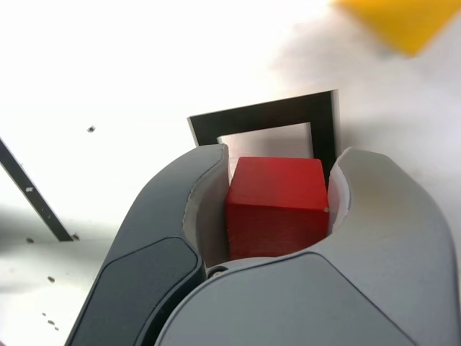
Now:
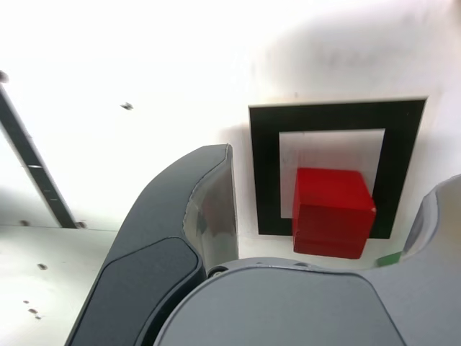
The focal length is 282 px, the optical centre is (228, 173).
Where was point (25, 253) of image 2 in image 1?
[35, 268]
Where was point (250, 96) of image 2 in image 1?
[189, 108]
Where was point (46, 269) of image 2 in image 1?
[54, 282]
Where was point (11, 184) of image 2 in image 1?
[13, 207]
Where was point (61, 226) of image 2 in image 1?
[59, 240]
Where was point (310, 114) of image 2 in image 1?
[241, 118]
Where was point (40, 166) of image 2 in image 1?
[33, 187]
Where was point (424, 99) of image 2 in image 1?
[330, 91]
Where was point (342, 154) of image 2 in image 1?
[277, 149]
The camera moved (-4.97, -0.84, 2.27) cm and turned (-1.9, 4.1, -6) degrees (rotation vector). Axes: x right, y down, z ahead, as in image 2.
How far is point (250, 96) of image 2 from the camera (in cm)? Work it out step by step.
Same point in image 1: (189, 108)
Lens distortion: small
Corrected for the turn = (189, 108) rotated by (1.9, -4.1, 6) degrees = (175, 92)
Parallax in x = 175 - 250 = -75 px
Pixels from centre = 175 - 228 = -53 px
Depth = (focal length · move right - pixels from centre · move ahead) / parallax = (282 · (-4.97) - (-53) · 2.27) / (-75) = (-1401.54 - (-120.31)) / (-75) = -1281.23 / (-75) = 17.1 cm
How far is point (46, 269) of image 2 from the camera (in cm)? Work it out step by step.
Same point in image 1: (54, 282)
Lens distortion: small
Corrected for the turn = (54, 282) rotated by (1.9, -4.1, 6) degrees = (16, 256)
Parallax in x = 16 - 46 = -30 px
Pixels from centre = 16 - 228 = -212 px
Depth = (focal length · move right - pixels from centre · move ahead) / parallax = (282 · (-4.97) - (-212) · 2.27) / (-30) = (-1401.54 - (-481.24)) / (-30) = -920.3 / (-30) = 30.7 cm
